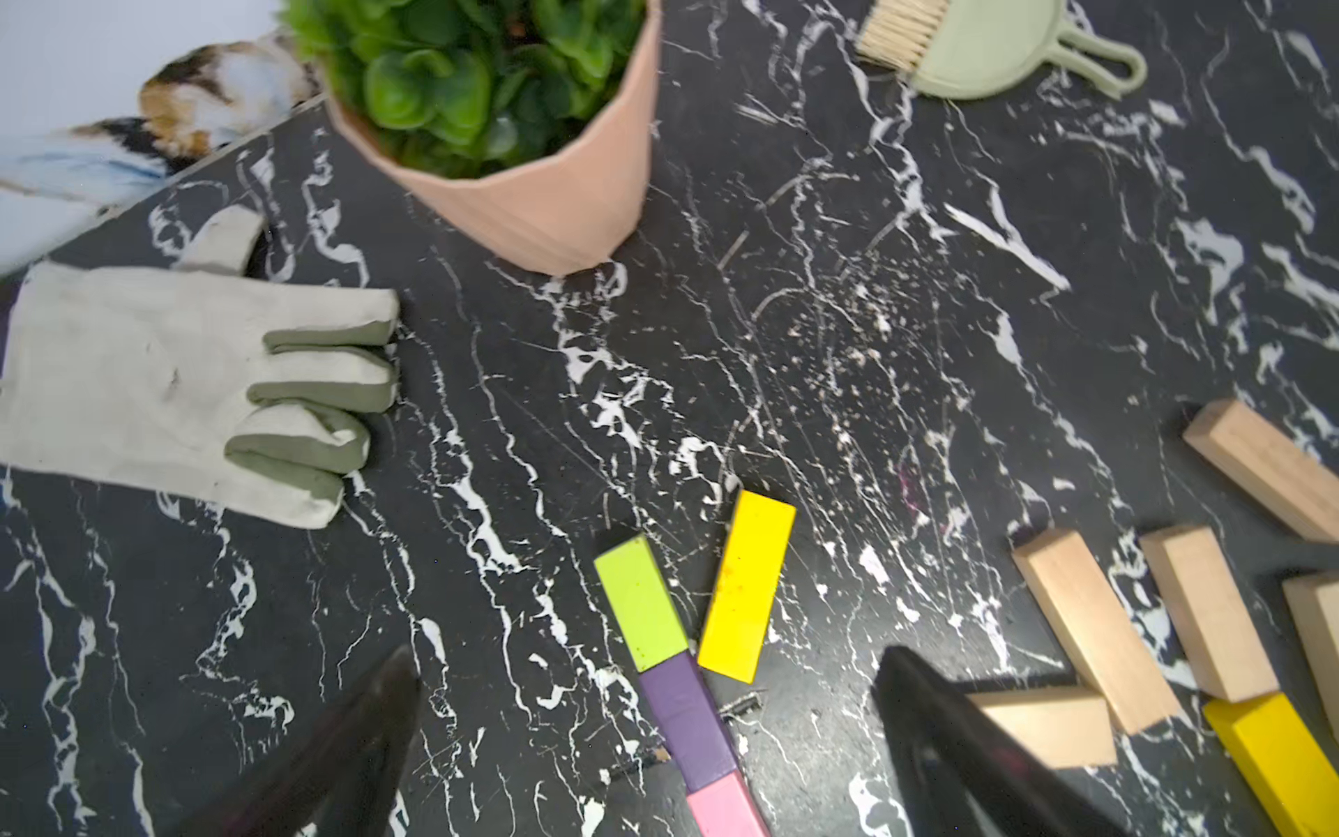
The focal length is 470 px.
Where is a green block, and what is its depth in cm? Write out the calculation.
Pixel: (630, 573)
Opposite edges: (614, 614), (667, 592)
Size in pixels = √((667 − 614)² + (614 − 592)²) = 57 px
Physical size ≈ 3.1 cm
Depth = focal length × physical size / size in pixels = 470 × 3.1 / 57 = 25.6 cm
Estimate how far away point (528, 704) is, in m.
0.27
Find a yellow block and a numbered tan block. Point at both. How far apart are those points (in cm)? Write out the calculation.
Yellow block: at (764, 518), depth ≈ 25.4 cm
Numbered tan block: at (1057, 565), depth ≈ 24.0 cm
Difference across the image ≈ 14.9 cm
Depth difference = 25.4 − 24.0 = 1.4 cm
Straight-line distance = √(difference across the image² + depth difference²) = √(14.9² + 1.4²) = 15.0 cm
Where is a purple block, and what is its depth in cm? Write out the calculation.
Pixel: (676, 692)
Opposite edges: (662, 734), (716, 709)
Size in pixels = √((716 − 662)² + (734 − 709)²) = 60 px
Physical size ≈ 3.1 cm
Depth = focal length × physical size / size in pixels = 470 × 3.1 / 60 = 24.3 cm
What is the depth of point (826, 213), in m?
0.29
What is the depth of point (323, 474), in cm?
28.3
